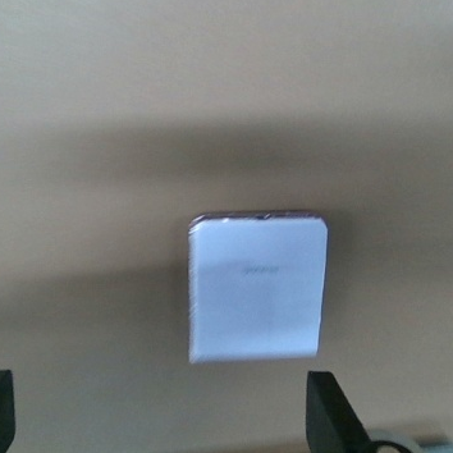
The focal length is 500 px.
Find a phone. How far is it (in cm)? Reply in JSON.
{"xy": [257, 265], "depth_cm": 26.1}
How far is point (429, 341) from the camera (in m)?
0.31
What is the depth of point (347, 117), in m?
0.27
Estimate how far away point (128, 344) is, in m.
0.28
